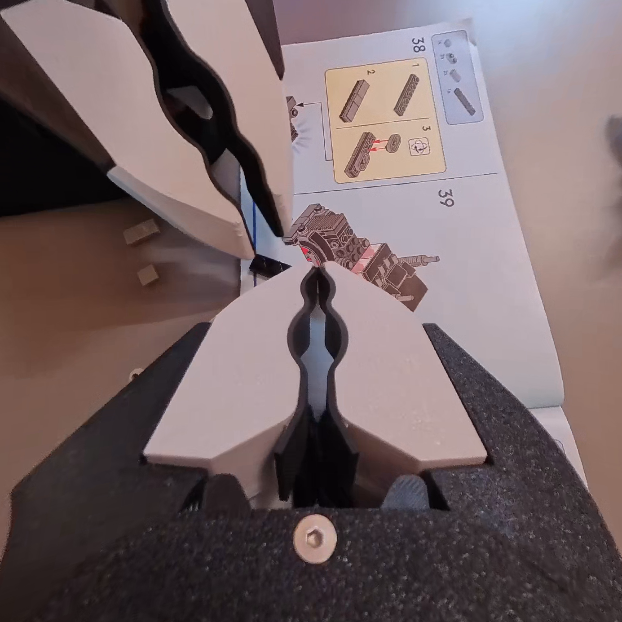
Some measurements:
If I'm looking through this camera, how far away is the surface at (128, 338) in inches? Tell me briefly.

Close to 6.5in.

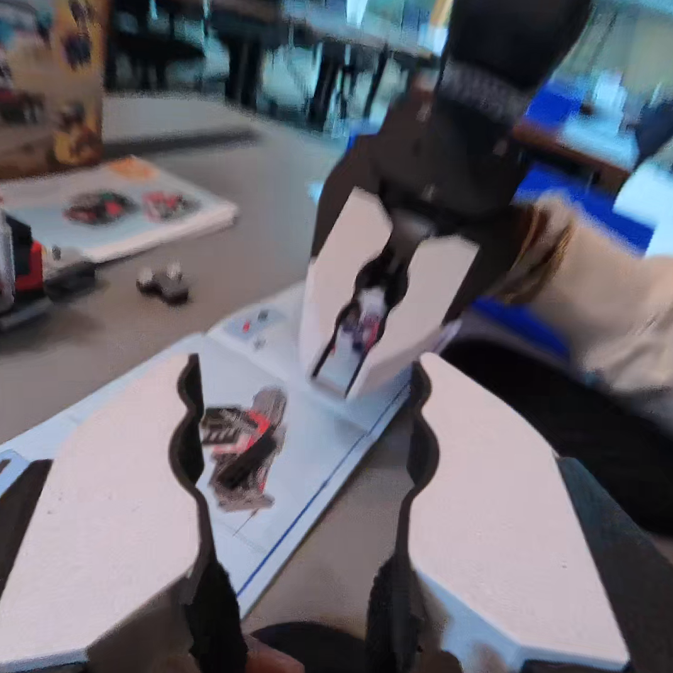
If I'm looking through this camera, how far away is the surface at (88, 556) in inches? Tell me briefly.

Close to 2.7in.

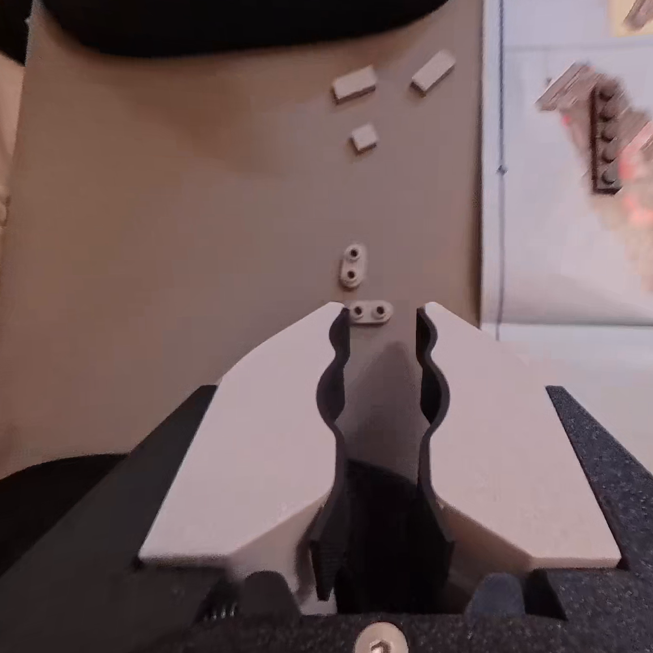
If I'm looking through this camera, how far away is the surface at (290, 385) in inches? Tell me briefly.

Close to 3.8in.

